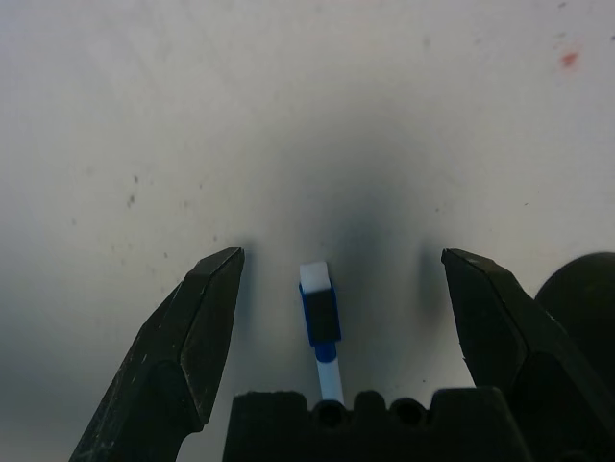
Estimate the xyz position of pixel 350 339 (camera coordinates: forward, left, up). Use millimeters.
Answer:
(165, -20, -48)

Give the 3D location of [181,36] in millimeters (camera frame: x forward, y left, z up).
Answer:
(121, 40, 63)

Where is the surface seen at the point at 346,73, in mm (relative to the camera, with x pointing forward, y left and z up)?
(130, -15, 55)

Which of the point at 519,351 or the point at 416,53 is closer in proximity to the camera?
the point at 519,351

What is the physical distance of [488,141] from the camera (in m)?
0.14

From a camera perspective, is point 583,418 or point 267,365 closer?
point 583,418

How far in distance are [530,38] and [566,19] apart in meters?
0.01

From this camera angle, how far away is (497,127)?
0.467 feet

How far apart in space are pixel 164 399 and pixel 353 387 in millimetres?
116

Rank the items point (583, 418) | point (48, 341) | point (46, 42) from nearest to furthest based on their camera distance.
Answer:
point (583, 418), point (46, 42), point (48, 341)

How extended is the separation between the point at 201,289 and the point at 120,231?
0.06 metres

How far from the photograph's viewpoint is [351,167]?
0.14 metres

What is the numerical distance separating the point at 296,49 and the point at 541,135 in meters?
0.10

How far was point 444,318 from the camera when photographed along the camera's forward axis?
16.8cm

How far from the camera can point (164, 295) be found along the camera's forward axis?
149 millimetres

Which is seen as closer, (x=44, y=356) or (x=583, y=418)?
(x=583, y=418)

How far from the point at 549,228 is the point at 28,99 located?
0.20 m

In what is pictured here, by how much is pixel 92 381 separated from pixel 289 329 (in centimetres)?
8.7

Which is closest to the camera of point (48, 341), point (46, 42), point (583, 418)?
point (583, 418)

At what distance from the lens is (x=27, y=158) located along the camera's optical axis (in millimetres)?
127

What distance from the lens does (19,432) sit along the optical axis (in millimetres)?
161

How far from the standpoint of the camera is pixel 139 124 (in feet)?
0.42

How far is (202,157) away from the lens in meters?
0.13
